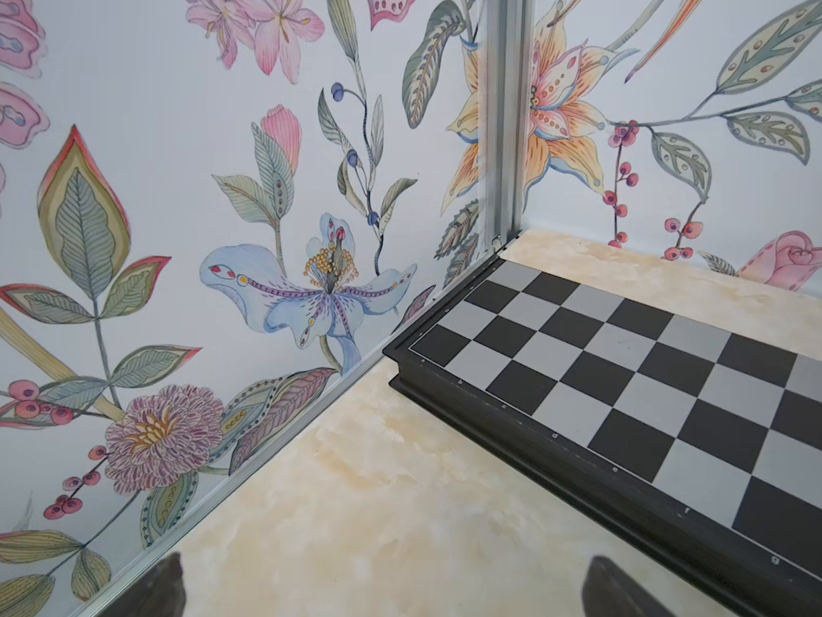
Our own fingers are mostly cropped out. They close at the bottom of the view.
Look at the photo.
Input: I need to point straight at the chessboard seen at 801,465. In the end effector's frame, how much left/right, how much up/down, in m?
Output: 0.219 m to the right, 0.059 m down
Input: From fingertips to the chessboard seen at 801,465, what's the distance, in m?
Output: 0.249 m
